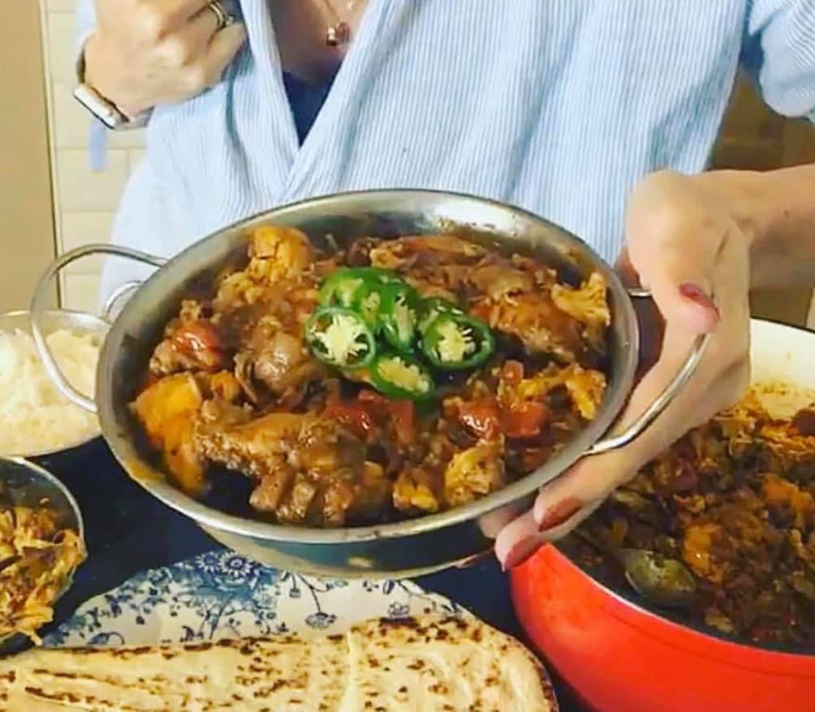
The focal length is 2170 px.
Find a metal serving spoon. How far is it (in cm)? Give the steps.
Pixel: (650, 573)
Endpoints: (576, 531), (694, 598)
Size in the image = √((694 - 576)² + (598 - 531)²) = 136 px
Actual size ≈ 5.6 cm
Distance from the camera = focal length × actual size / size in the image = 2170 × 5.6 / 136 = 89.4 cm
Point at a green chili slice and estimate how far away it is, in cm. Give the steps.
Pixel: (457, 341)
Endpoints: (422, 341), (495, 341)
Size in the image = 495 - 422 = 73 px
Actual size ≈ 2.6 cm
Distance from the camera = focal length × actual size / size in the image = 2170 × 2.6 / 73 = 77.3 cm
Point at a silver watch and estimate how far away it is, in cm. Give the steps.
Pixel: (103, 104)
Endpoints: (76, 75), (138, 128)
Size in the image = √((138 - 76)² + (128 - 75)²) = 82 px
Actual size ≈ 4.2 cm
Distance from the camera = focal length × actual size / size in the image = 2170 × 4.2 / 82 = 111.1 cm
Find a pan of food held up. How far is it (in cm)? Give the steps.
Pixel: (364, 377)
Endpoints: (76, 402), (702, 342)
Size in the image = √((702 - 76)² + (402 - 342)²) = 629 px
Actual size ≈ 22.8 cm
Distance from the camera = focal length × actual size / size in the image = 2170 × 22.8 / 629 = 78.7 cm
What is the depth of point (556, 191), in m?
1.070
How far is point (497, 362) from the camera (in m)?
0.798
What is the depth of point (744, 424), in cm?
99.5
